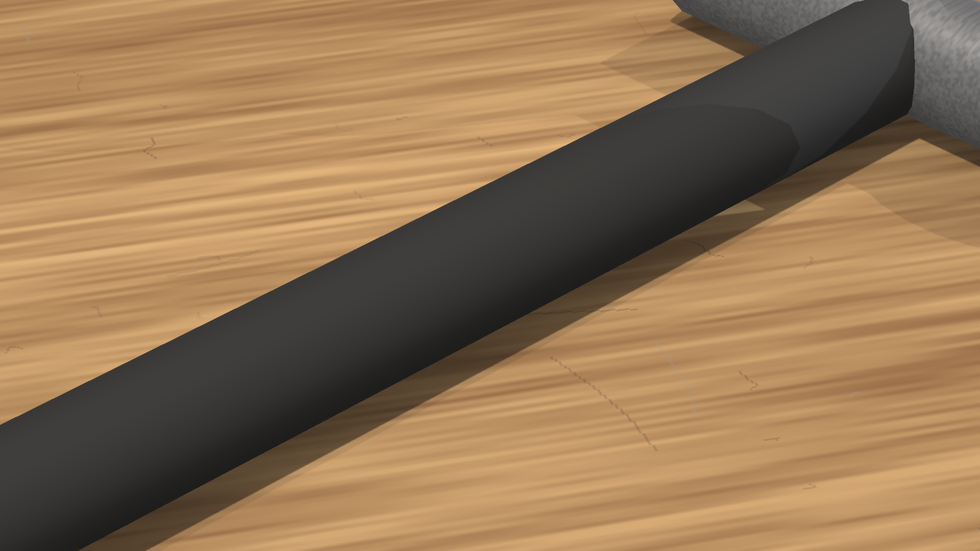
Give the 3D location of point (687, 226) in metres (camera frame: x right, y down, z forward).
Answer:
(0.038, -0.009, 0.774)

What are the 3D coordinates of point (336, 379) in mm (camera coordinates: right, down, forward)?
(-27, 18, 712)

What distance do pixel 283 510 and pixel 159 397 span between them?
3.2 centimetres

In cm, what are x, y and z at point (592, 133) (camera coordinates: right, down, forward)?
(1.9, -2.7, 77.0)

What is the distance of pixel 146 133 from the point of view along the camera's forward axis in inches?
32.09

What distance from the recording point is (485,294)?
734mm

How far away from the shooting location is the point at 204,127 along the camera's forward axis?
818mm

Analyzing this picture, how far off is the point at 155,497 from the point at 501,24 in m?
0.198

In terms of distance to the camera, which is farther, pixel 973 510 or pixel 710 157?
pixel 710 157

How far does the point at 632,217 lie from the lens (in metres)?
0.758

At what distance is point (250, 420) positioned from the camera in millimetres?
700

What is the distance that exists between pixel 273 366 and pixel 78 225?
95 millimetres

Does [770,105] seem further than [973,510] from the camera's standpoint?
Yes

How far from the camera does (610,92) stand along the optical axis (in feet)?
2.729

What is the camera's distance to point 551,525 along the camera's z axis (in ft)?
2.301

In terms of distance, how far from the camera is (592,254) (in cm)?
75.2

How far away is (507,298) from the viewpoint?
0.738m

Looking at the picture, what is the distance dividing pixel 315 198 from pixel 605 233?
0.069 metres

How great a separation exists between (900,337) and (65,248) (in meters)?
0.160

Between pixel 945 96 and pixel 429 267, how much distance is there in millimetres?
130
